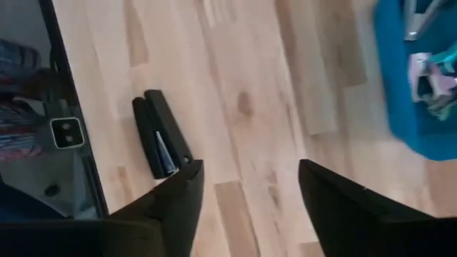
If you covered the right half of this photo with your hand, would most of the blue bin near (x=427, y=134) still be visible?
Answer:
No.
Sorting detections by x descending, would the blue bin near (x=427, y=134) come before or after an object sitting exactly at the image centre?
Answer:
Before.
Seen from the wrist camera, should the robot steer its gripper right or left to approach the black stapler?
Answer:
Left.
